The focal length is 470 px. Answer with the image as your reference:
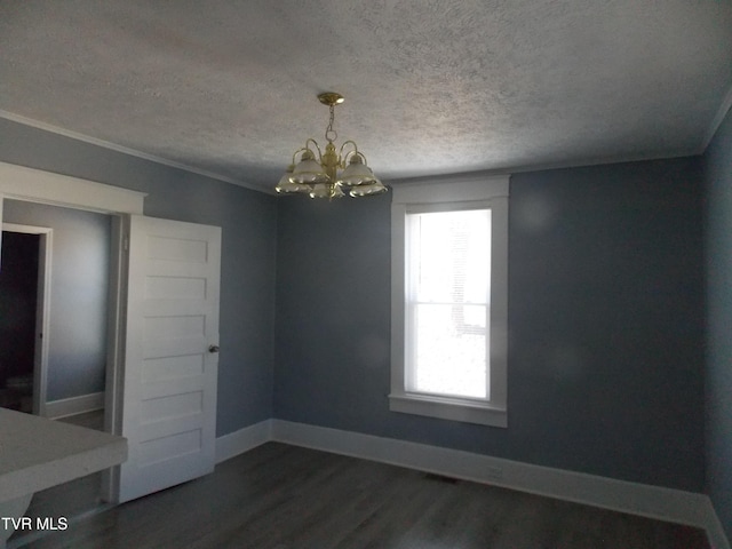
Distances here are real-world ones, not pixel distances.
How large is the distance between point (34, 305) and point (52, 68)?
4.84m

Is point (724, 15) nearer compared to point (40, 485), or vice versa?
point (40, 485)

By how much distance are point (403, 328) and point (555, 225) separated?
5.03 feet

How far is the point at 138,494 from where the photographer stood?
3.42 metres

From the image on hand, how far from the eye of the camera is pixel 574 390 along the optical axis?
358cm

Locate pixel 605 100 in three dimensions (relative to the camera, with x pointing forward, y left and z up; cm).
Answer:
(243, -123, 89)

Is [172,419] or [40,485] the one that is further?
[172,419]

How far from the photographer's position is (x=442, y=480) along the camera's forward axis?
12.7 ft

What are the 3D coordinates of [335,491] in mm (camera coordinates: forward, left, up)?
(3635, 233, -1666)

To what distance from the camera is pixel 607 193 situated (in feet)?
11.6

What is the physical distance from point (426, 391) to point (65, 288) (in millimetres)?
4375

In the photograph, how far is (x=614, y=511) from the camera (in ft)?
11.0

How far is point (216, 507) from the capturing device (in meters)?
3.34

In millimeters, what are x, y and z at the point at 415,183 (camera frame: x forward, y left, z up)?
(4211, -443, 810)

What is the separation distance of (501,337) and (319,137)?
83.3 inches

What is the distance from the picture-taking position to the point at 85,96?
8.20 feet

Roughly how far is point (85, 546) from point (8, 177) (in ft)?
7.23

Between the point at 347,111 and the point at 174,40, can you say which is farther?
the point at 347,111

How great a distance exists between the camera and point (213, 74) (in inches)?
86.4

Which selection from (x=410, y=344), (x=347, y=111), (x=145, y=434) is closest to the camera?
(x=347, y=111)

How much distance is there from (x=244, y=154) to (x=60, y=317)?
11.8 feet

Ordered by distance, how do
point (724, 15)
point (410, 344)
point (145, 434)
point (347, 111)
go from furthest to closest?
point (410, 344)
point (145, 434)
point (347, 111)
point (724, 15)

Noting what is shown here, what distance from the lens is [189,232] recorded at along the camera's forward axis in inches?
149
